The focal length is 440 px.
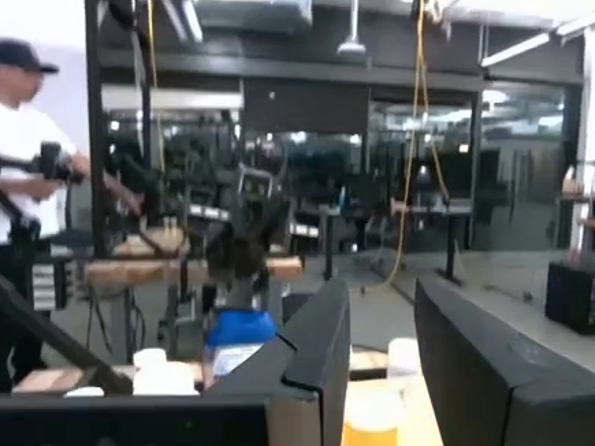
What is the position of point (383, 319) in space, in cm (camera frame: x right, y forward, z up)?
(67.8, 340.8, -75.1)

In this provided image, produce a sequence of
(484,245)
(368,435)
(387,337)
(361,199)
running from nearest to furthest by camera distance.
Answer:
(368,435) < (387,337) < (361,199) < (484,245)

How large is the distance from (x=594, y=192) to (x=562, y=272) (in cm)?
98.3

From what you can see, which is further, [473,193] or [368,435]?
[473,193]

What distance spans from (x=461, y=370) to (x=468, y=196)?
5.194 m

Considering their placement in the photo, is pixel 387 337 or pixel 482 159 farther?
pixel 482 159

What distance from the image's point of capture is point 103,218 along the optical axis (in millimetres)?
1839

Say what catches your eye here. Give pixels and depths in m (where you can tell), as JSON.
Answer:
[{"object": "person", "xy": [8, 188]}, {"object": "blue bottle", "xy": [242, 341], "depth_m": 0.409}]

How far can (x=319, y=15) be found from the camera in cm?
466.7

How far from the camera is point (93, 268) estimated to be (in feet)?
5.521

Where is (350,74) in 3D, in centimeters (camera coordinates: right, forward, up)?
(58.8, 476.7, 160.4)

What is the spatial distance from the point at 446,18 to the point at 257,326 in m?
5.071

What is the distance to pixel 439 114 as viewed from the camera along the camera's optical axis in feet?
15.782

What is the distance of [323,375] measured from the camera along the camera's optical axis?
0.201 feet

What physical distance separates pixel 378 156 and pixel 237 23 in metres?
1.974

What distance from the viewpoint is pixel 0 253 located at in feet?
5.703

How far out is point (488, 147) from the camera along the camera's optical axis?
4.877 meters

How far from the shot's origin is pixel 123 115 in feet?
12.794
